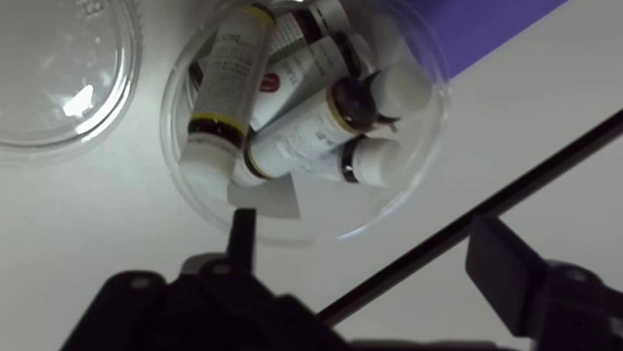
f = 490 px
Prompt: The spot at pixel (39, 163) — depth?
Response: The depth is 255 mm.

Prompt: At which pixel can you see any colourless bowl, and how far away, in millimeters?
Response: (349, 229), 314 mm

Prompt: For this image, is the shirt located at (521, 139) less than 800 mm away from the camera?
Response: I don't see any shirt in this image.

